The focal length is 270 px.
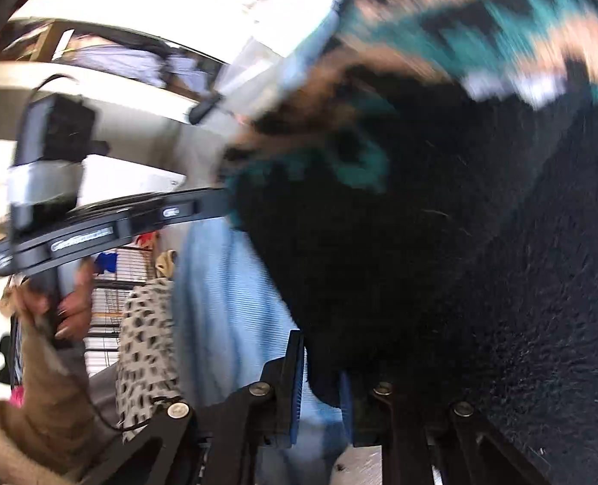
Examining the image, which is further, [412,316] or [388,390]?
[412,316]

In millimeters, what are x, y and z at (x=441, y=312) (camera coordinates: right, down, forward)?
(62, 30, 100)

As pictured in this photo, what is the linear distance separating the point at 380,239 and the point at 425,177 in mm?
36

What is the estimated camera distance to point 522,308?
7.8 cm

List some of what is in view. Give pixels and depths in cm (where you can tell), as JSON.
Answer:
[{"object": "black-spotted white cloth", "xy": [148, 334]}, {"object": "sweater", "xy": [440, 248], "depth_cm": 9.9}]

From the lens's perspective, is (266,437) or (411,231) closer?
(266,437)

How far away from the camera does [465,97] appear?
9.4cm

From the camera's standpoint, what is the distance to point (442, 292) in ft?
0.325

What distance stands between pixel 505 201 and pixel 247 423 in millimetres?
123

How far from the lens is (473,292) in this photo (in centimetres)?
9.3

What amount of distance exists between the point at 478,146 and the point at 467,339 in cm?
8.6

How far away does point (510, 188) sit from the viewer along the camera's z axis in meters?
0.083

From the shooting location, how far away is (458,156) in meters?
0.097

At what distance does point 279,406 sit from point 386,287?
73 millimetres

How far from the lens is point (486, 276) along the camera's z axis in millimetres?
90

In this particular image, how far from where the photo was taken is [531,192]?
78 mm

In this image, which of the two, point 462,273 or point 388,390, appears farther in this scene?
point 462,273

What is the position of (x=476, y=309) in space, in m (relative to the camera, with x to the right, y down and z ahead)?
(0.076, 0.027, 0.091)
